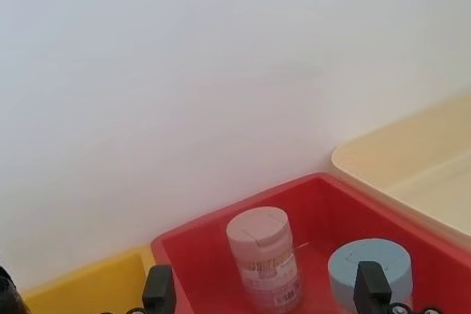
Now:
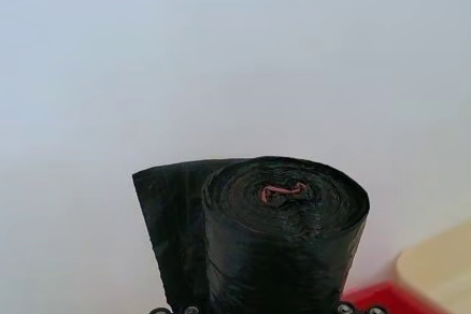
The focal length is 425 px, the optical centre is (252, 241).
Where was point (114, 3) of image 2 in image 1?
out of view
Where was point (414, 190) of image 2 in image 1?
[344, 71]
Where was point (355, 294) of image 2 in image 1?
[281, 187]
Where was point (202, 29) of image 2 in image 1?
out of view
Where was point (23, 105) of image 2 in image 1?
out of view
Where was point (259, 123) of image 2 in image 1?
out of view
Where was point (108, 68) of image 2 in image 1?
out of view
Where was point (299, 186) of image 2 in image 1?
moved
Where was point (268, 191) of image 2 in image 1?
moved
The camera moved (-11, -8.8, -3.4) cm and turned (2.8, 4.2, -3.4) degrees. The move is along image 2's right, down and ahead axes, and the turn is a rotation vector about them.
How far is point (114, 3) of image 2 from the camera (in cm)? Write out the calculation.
Match in image 1: out of view, so can't triangulate
Depth ≈ 26.0 cm
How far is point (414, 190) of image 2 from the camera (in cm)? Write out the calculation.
Match in image 1: (344, 71)
Lens distortion: small
With the camera's turn undone = (344, 71) rotated by (-2.8, -4.2, 3.4) degrees = (319, 101)
Parallax in x = 319 - 414 = -95 px
Pixels from centre = 319 - 252 = 67 px
Depth = (focal length · move right - pixels from centre · move ahead) / parallax = (425 · (-11) - 67 · (-3.4)) / (-95) = (-4675 - (-227.8)) / (-95) = -4447.2 / (-95) = 46.8 cm
